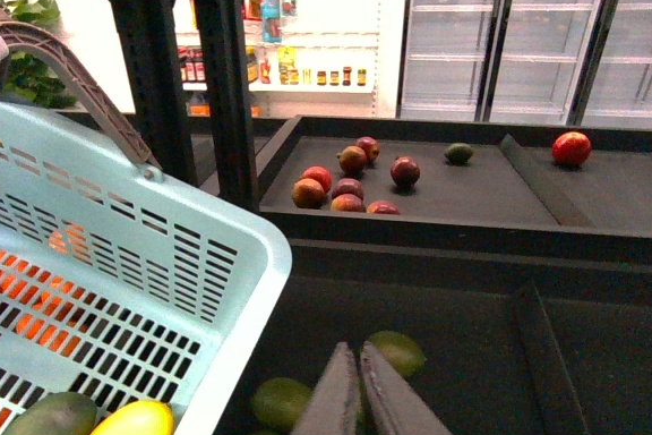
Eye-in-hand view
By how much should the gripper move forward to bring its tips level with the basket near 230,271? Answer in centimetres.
24.8 cm
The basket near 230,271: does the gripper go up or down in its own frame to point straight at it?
down
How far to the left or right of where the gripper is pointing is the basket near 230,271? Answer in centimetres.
left 7.5 cm
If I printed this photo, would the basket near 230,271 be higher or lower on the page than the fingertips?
higher
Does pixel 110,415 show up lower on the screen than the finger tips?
yes
